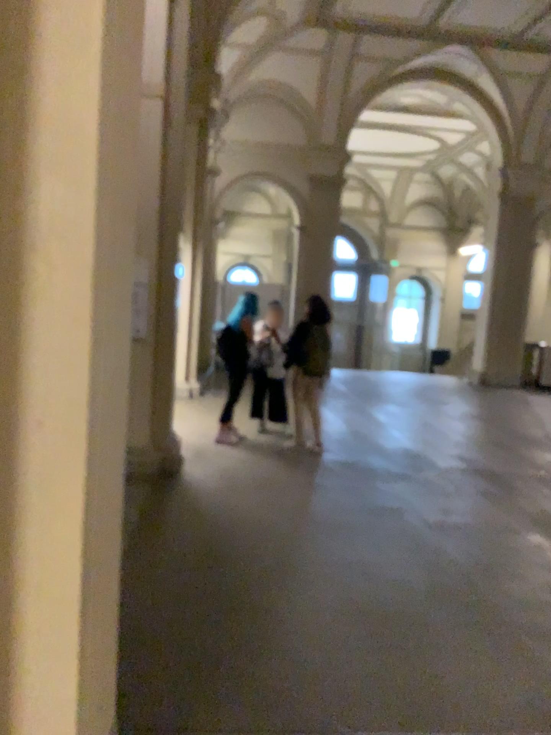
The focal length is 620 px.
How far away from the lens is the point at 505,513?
15.9ft

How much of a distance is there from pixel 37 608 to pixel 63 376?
507 millimetres

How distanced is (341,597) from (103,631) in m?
1.90

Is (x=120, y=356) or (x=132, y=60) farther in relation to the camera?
(x=120, y=356)

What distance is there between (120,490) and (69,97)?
106cm

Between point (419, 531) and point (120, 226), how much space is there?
349 centimetres

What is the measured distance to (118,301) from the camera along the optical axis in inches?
62.8

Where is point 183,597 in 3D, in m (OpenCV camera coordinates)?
(-0.48, 1.19, 3.19)

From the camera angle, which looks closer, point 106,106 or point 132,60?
point 106,106

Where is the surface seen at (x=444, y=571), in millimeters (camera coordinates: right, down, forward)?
(1012, 1240, 3748)

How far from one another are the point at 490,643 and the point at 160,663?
155 cm

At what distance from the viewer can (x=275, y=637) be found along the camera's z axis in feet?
9.44

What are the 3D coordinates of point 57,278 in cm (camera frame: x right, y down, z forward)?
(-44, -18, 126)

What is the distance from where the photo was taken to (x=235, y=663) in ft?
8.69

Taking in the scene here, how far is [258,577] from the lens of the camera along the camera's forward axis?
11.4 feet

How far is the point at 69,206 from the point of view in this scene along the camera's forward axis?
125 centimetres

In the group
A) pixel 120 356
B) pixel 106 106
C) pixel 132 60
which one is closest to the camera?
pixel 106 106

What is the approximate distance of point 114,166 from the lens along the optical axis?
1413 mm

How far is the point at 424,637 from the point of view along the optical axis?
2.96 meters

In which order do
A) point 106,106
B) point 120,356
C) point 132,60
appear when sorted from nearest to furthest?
point 106,106 → point 132,60 → point 120,356

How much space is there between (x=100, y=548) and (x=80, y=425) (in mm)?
488

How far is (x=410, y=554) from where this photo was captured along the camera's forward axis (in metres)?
3.97
